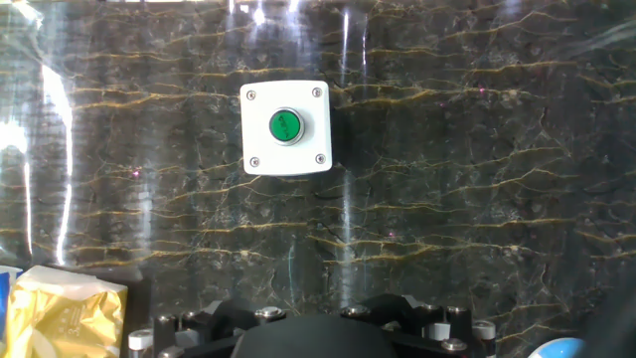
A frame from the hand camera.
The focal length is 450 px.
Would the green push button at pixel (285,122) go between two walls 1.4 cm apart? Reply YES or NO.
NO
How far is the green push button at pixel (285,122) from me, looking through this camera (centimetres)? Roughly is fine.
34 cm
